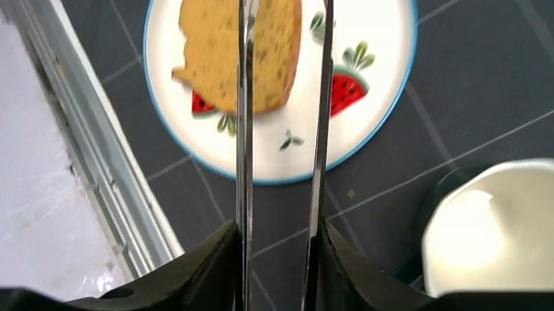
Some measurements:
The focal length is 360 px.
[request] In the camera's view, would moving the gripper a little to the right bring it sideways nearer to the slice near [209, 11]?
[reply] No.
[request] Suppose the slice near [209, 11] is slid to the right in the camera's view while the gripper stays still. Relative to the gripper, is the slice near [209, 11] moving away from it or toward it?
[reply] Toward it.
